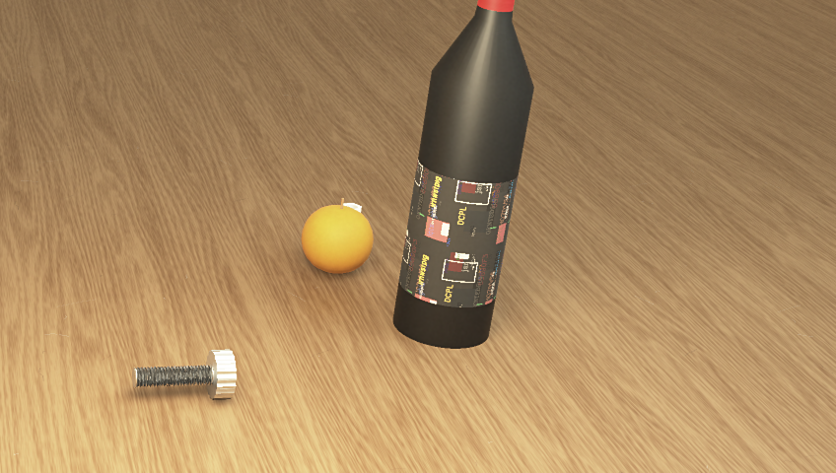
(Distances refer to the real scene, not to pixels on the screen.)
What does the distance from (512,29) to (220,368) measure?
1.211 feet

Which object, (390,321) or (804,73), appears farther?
(804,73)

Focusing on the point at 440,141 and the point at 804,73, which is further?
the point at 804,73

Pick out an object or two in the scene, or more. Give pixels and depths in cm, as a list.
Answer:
- bolt (209,374): 111.9 cm

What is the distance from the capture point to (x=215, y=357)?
1114 mm

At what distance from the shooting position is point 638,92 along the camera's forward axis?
7.293 ft

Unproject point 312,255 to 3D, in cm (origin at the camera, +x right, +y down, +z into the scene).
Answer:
(-10.0, 1.8, 137.2)

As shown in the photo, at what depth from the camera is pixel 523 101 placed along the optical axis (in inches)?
47.74

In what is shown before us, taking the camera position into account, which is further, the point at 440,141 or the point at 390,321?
the point at 390,321

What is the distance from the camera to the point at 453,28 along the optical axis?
2442 millimetres

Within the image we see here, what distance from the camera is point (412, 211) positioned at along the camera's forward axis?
126.4 centimetres

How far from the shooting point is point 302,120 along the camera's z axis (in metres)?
1.834

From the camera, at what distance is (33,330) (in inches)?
46.91

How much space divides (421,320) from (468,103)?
0.659 ft

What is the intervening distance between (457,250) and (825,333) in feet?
1.391

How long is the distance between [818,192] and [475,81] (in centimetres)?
82.9

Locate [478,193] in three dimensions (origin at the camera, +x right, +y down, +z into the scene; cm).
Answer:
(5.1, -3.6, 122.5)

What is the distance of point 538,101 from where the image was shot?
208.4cm
